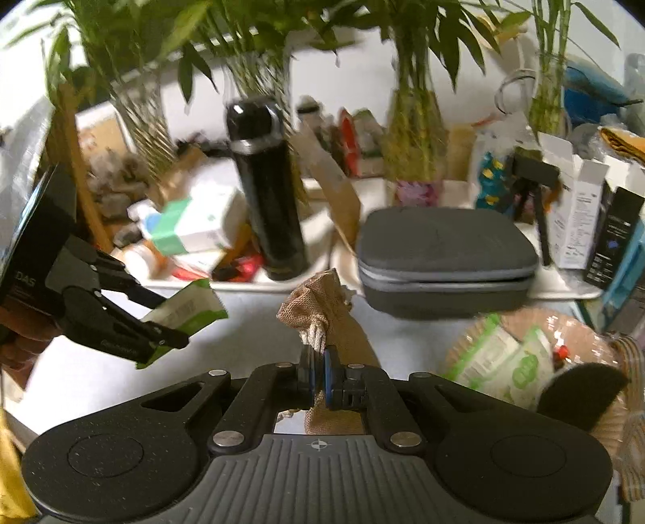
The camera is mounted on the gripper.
<question>Tell me if the tall black thermos flask near (254, 121) would slide into a 0.9 in opening without touching the sides. (yes/no)</question>
<answer>no</answer>
<question>Measure how far the tall black thermos flask near (254, 121) and the grey case near (426, 263) are from each other.</question>
<answer>Around 8.7 in.</answer>
<question>What distance separates the grey case near (426, 263) from the camera?</question>
<answer>That's 11.3 in.</answer>
